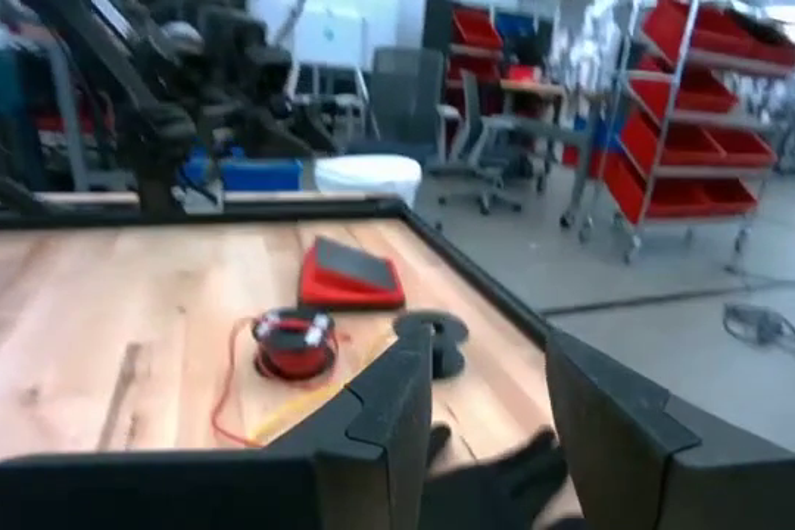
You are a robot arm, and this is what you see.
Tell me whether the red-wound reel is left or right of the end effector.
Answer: Left.
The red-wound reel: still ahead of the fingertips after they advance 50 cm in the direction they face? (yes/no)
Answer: No.
